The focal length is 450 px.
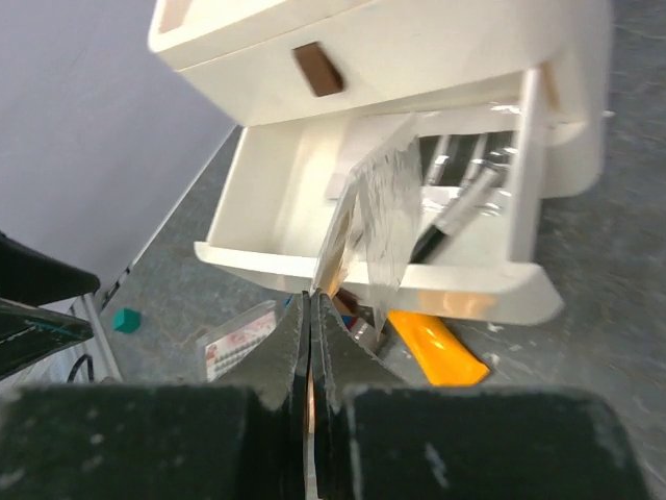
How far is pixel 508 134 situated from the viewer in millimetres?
319

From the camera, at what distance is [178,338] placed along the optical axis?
57.2 centimetres

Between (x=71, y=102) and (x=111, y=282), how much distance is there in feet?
0.968

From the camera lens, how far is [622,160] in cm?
36.0

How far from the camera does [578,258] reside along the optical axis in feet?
1.149

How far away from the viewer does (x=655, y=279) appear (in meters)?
0.318

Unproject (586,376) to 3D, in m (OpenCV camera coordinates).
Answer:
(0.176, 0.088, 0.317)

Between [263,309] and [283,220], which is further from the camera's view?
[263,309]

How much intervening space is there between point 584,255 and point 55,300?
43.2 centimetres

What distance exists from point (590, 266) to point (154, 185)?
2.111ft

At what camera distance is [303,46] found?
0.908ft

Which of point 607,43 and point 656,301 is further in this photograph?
point 607,43

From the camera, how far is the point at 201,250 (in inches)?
14.58

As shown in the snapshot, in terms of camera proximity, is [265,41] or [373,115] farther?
[373,115]

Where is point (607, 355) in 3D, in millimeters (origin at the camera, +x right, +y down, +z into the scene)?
(189, 73, 316)

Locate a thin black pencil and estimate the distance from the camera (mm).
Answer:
[456, 213], 312 mm

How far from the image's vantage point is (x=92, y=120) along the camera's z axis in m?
0.637

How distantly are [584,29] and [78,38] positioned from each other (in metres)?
0.592

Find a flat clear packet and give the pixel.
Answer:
[375,203]
